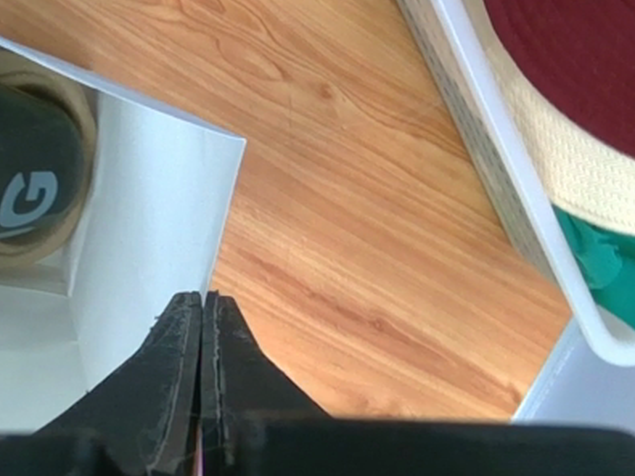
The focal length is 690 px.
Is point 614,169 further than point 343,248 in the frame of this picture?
No

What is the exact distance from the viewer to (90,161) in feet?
1.027

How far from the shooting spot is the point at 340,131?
0.436m

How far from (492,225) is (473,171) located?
43 millimetres

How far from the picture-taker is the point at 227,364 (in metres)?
0.098

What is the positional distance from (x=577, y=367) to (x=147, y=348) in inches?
21.13

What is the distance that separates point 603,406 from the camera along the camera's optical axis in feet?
1.873

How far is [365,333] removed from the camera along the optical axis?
479 millimetres

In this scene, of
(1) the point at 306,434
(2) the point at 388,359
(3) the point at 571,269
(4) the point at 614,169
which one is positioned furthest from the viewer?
(2) the point at 388,359

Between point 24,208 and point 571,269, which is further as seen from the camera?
point 571,269

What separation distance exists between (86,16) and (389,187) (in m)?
0.217

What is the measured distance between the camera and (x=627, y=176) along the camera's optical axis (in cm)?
36.8

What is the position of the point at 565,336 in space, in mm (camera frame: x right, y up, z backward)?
(181, -73, -554)

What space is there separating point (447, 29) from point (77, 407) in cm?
29.3

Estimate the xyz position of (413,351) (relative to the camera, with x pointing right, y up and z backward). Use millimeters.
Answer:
(64, -78, -499)

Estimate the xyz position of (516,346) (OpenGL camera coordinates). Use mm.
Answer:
(142, -79, -536)

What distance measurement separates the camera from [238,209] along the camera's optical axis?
0.420m

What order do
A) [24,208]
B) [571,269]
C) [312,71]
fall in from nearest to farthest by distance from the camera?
[24,208], [571,269], [312,71]

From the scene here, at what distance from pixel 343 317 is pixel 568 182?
16.3 centimetres

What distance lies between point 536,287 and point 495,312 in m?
0.036

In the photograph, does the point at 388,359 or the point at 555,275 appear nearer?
the point at 555,275

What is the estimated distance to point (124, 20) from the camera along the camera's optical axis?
0.366m

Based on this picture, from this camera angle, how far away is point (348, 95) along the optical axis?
43.3 centimetres
